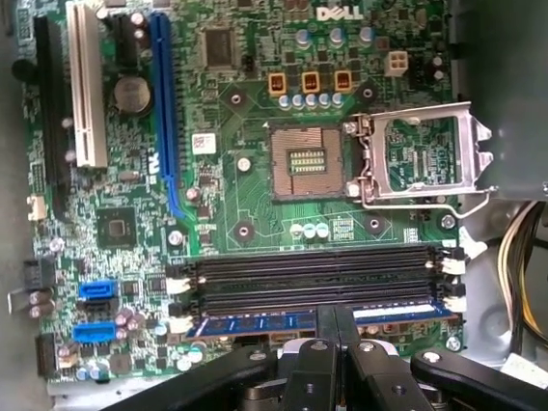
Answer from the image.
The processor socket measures 3.9 cm across.
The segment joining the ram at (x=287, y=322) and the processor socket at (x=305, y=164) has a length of 8.7 cm.
